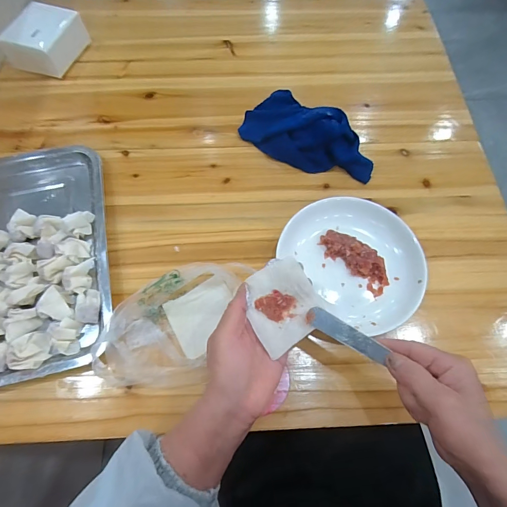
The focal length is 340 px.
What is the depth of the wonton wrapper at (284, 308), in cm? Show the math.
Edge pixels: (259, 270), (302, 339)
True size ≈ 8.2 cm
Size in the image = √((302 − 259)² + (339 − 270)²) = 81 px
Depth = focal length × true size ÷ size in the image = 340 × 8.2 ÷ 81 = 34.4 cm
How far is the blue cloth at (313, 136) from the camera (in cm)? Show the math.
Edge pixels: (244, 116), (373, 163)
True size ≈ 20.2 cm
Size in the image = √((373 − 244)² + (163 − 116)²) = 137 px
Depth = focal length × true size ÷ size in the image = 340 × 20.2 ÷ 137 = 50.1 cm
